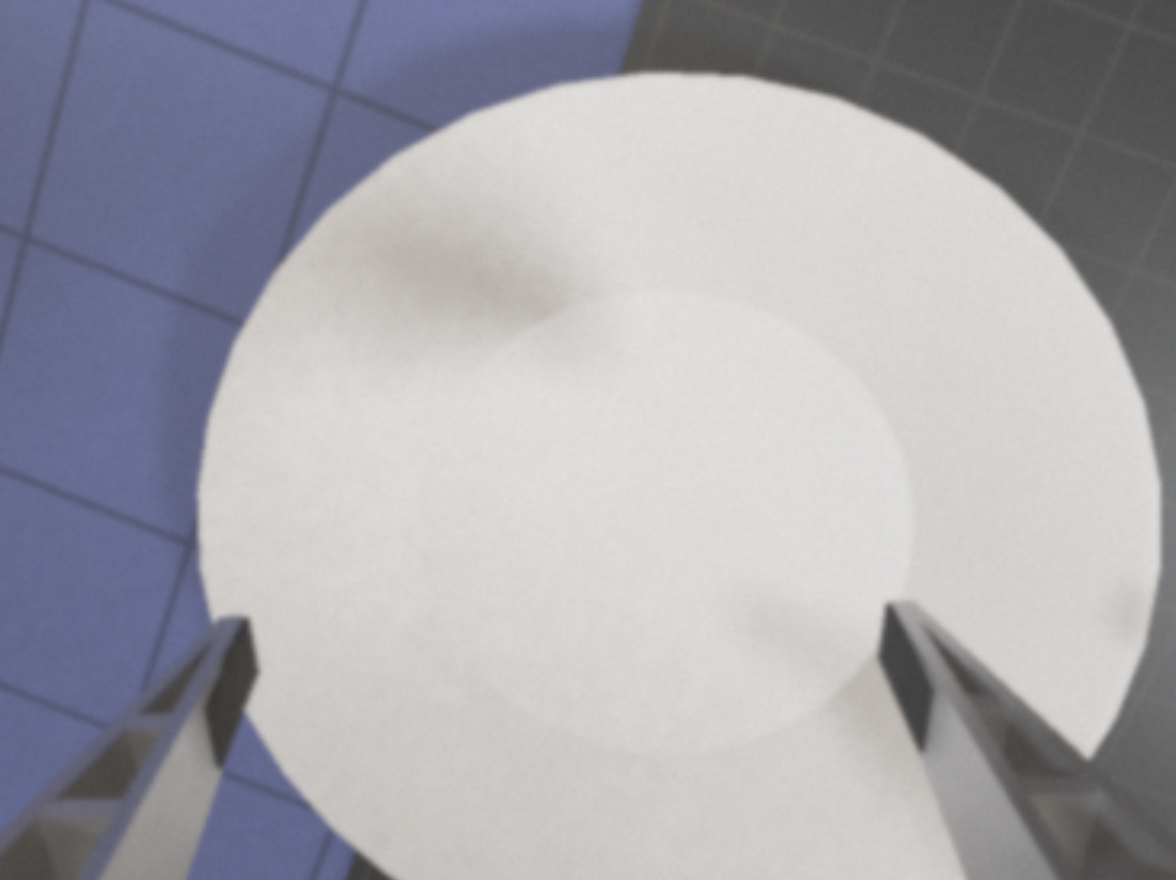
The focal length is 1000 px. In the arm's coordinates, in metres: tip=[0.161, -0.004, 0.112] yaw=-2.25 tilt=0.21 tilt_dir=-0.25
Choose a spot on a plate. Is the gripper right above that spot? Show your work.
Plate: pixel (666, 505)
Where the gripper would land: (595, 473)
Error right in the image ≈ 0.012 m
Error up in the image ≈ -0.006 m
Image right, in the arm's axes = (cos(yaw), sin(yaw)) = (cos(-2.25), sin(-2.25)) = (-0.628, -0.778)
Image up, in the arm's axes = (-sin(yaw), cos(yaw)) = (0.778, -0.628)
Move = error right × image right + error up × image up = 0.012 × (-0.628, -0.778) + (-0.006) × (0.778, -0.628) = (-0.012, -0.006) m
Target = tip + move = (0.161, -0.004) + (-0.012, -0.006) = (0.149, -0.010) m
Distance to move = √((-0.012)² + (-0.006)²) = 0.013 m
Lined up (within 0.02 m)? 0.013 < 0.02, so yes
